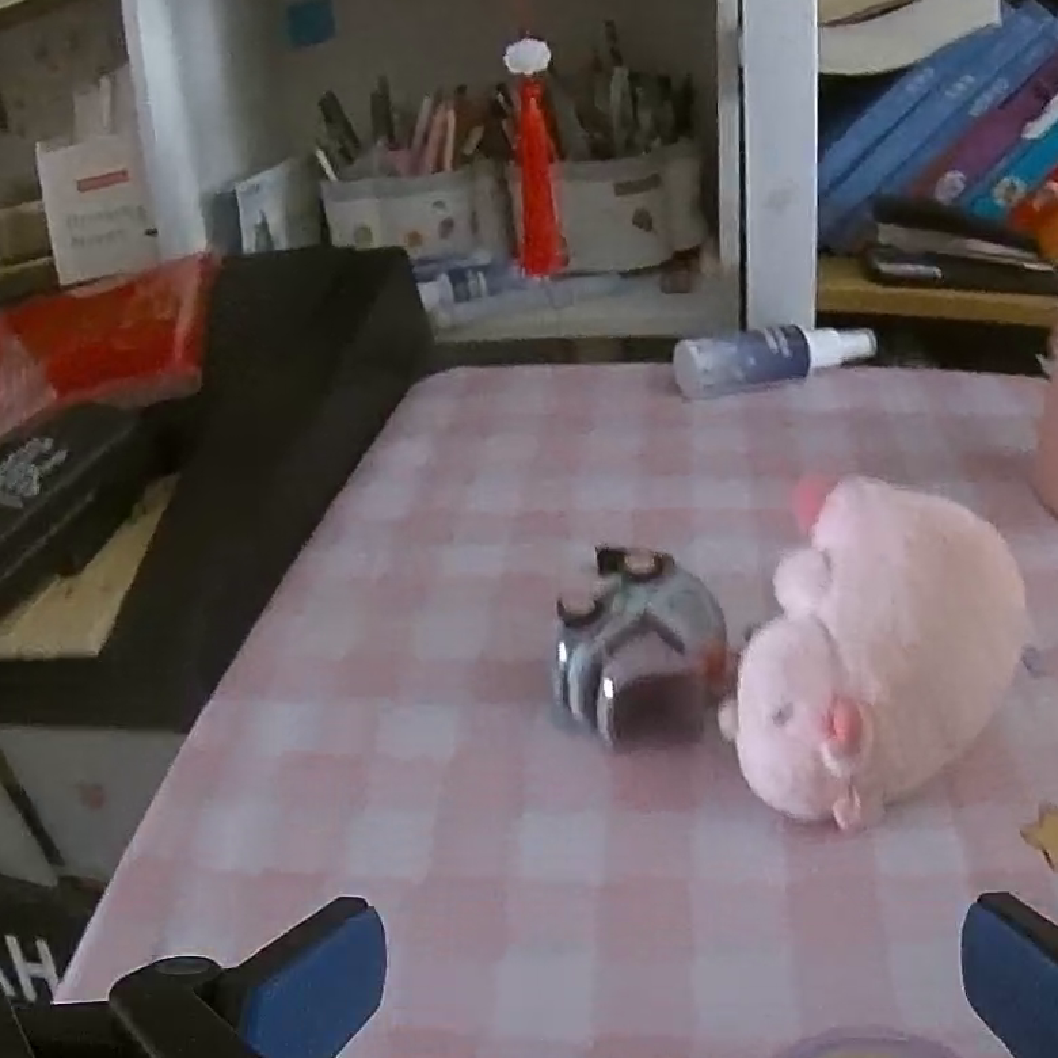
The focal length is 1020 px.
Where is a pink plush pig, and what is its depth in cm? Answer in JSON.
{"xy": [887, 662], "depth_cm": 27.4}
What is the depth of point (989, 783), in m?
0.309
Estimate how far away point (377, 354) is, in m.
0.526
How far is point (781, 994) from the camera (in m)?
0.252
